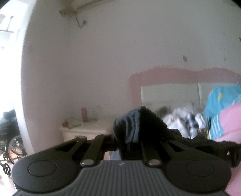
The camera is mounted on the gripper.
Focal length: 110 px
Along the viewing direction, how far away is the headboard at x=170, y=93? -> 105.2 cm
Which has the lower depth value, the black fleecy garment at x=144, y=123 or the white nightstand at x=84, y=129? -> the black fleecy garment
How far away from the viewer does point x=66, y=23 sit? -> 135.8 cm
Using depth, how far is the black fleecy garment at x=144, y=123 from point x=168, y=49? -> 124.2 cm
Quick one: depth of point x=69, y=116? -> 134.1 cm
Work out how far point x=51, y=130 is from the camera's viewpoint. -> 109.8 cm
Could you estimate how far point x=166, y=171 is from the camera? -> 5.0 cm
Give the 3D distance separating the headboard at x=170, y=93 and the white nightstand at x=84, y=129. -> 89.9 cm
